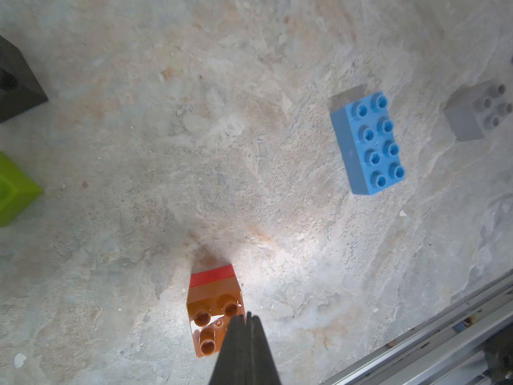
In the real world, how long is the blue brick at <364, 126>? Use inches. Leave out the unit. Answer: 2.4
